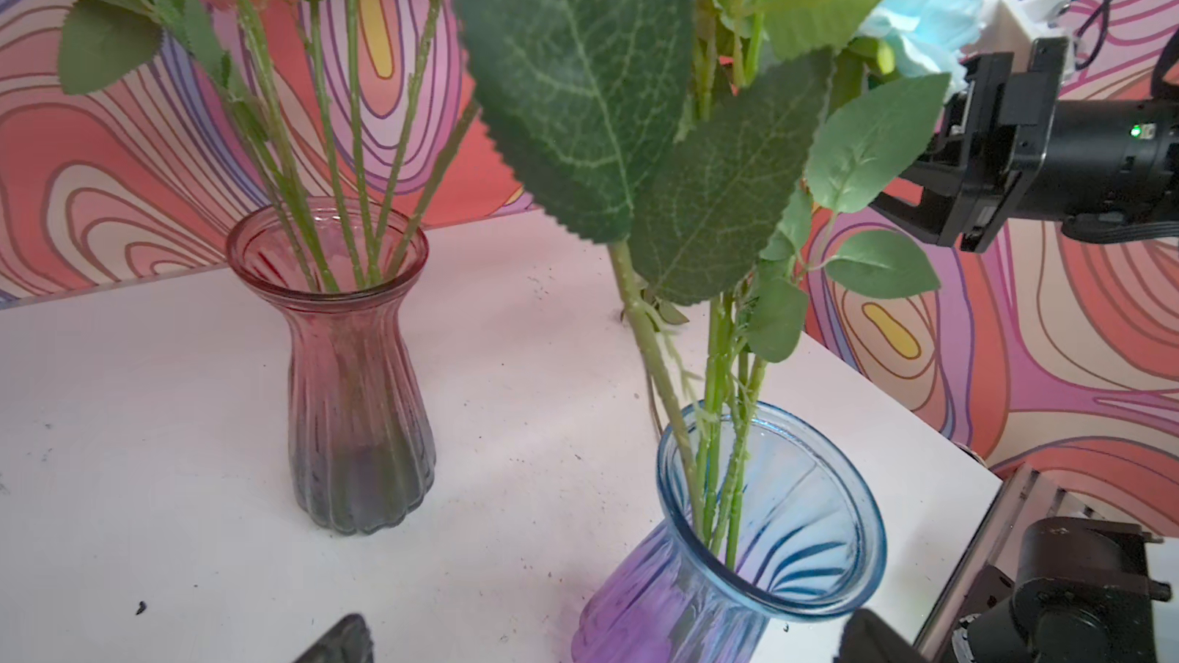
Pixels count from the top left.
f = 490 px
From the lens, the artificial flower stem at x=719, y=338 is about 217 mm away.
